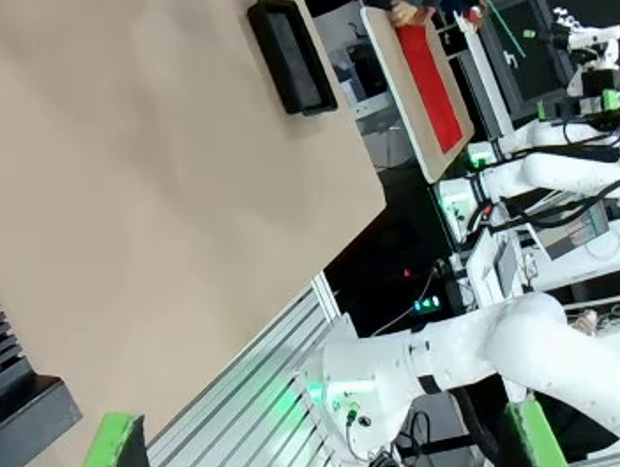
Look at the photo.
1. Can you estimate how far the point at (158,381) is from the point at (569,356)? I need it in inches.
23.4 in
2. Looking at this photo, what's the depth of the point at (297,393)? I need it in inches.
38.0 in
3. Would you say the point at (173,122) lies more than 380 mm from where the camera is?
Yep
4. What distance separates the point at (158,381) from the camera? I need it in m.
0.510 m
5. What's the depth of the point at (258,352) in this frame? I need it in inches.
36.0 in
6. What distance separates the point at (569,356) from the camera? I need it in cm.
84.1 cm
